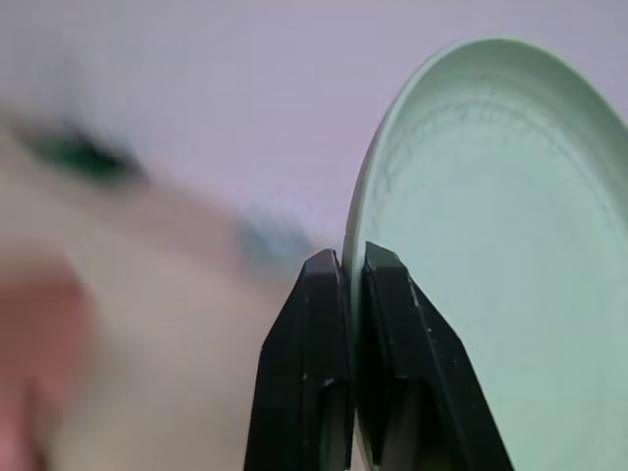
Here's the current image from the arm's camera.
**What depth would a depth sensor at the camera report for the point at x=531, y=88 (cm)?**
15.6

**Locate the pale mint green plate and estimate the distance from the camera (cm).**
x=491, y=255, 14.1 cm

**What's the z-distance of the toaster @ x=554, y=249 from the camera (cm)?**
Not in frame.

